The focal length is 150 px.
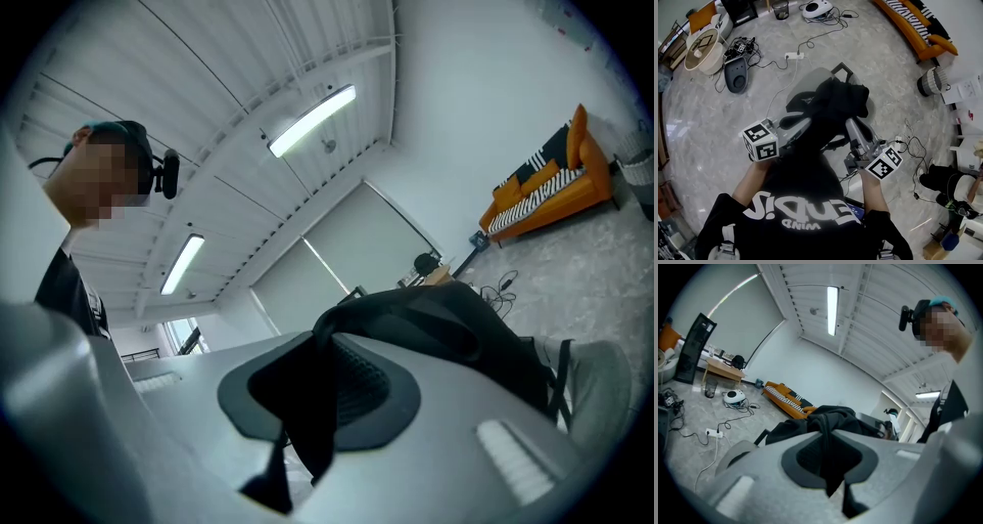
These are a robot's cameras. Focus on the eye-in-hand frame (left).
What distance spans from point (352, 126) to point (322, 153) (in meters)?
0.67

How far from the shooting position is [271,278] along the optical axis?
10.666 ft

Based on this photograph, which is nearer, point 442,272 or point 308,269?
point 442,272

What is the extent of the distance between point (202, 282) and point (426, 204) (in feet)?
14.29

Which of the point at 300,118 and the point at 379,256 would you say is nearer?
the point at 300,118

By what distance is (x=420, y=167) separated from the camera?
94.20 inches

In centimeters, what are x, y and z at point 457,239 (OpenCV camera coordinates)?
(227.9, -32.7, 212.0)

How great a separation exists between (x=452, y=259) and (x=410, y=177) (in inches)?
64.10

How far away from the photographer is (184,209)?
1362mm

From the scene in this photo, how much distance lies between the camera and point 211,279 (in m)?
2.69

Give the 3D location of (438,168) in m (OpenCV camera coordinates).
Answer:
(2.017, -1.569, 2.108)

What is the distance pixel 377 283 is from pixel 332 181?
6.830 ft

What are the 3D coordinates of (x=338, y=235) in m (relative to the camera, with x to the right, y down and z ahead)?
(0.297, -0.448, 2.922)

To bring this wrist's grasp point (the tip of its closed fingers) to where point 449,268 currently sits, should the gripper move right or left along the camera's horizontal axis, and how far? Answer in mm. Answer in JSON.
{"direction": "right", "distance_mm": 1565}

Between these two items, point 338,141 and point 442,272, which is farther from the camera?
point 338,141

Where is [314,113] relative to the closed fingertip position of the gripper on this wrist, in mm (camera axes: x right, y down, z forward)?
(-80, -1458, 1081)

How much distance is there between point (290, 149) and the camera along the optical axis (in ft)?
5.72

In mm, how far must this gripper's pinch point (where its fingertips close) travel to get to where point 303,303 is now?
3023

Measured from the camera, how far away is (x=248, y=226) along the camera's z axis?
237.1cm

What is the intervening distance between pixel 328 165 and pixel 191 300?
383.0cm

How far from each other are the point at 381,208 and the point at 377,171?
71.9cm

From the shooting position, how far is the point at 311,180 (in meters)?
2.49

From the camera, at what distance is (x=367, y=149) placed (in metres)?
2.68

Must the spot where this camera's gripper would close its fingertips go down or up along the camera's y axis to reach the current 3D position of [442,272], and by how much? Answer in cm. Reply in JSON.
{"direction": "down", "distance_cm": 13.1}

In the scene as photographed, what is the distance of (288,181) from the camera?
2.18 m

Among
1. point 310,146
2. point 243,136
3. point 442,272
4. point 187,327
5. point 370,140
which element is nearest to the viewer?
point 243,136

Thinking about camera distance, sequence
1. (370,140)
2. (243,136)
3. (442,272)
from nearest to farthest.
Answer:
(243,136)
(442,272)
(370,140)
